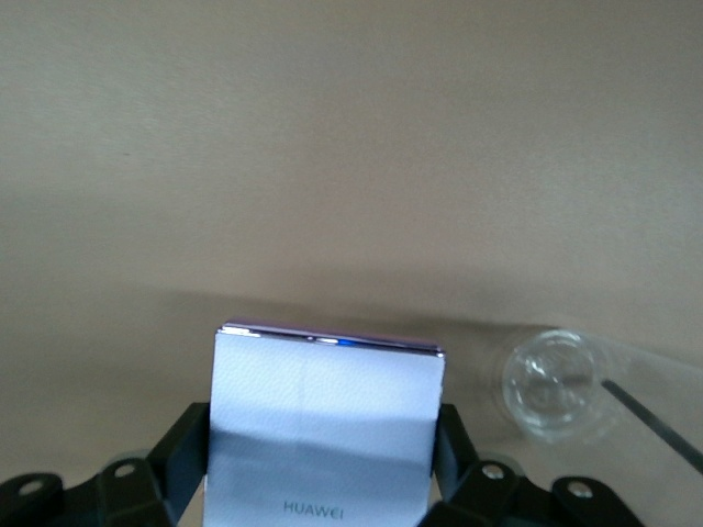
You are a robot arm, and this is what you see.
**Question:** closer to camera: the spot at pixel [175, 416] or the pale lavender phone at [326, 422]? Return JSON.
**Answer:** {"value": "pale lavender phone at [326, 422]"}

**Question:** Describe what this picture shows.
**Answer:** A black gripper is around a pale, flat Huawei device above a plain beige surface, with a clear glass-like object and a thin dark stick to the right.

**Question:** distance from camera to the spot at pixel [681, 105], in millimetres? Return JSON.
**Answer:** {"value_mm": 220}

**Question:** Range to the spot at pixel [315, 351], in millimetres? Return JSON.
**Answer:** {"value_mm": 133}

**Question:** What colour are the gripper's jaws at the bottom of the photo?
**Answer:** Black

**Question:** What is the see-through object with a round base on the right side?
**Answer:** It looks like a clear glass lying on its side.

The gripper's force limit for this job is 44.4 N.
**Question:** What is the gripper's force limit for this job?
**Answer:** 44.4 N

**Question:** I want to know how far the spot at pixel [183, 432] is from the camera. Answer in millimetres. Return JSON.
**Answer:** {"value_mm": 130}

